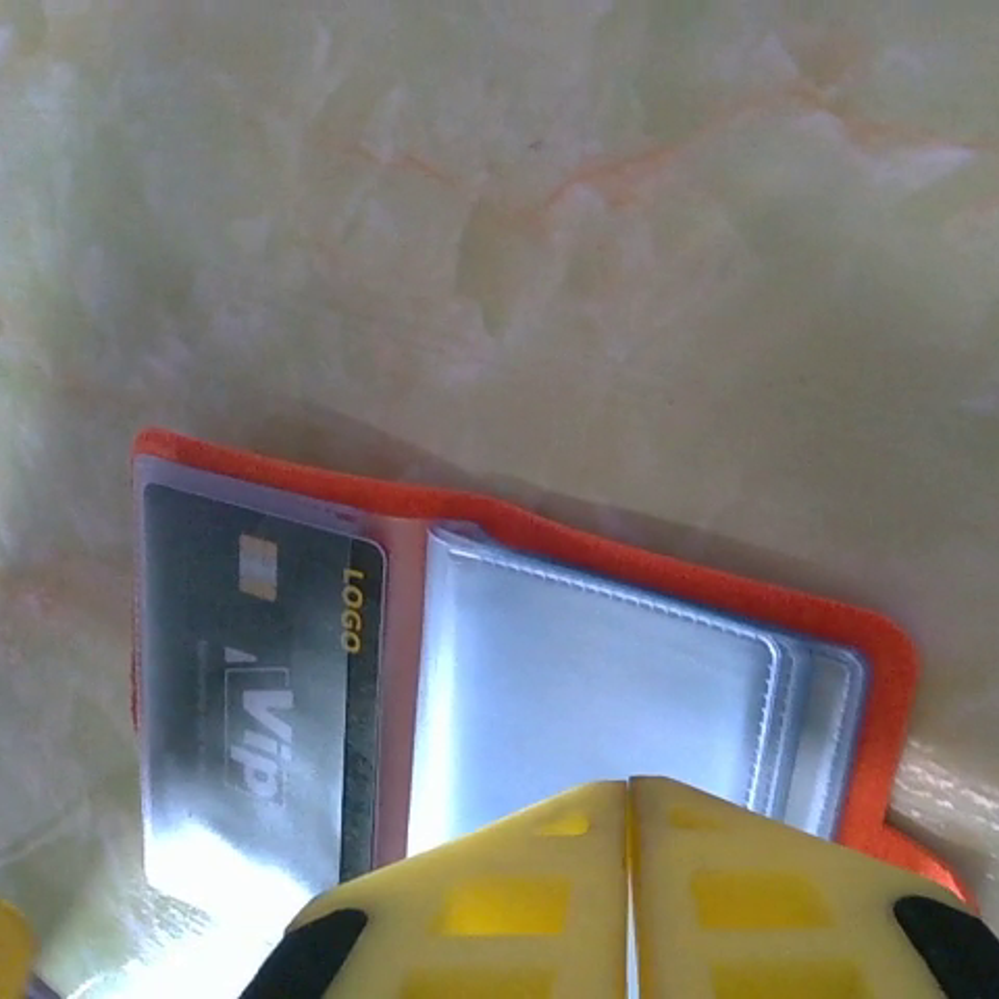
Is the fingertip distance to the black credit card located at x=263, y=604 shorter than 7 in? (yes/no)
Yes.

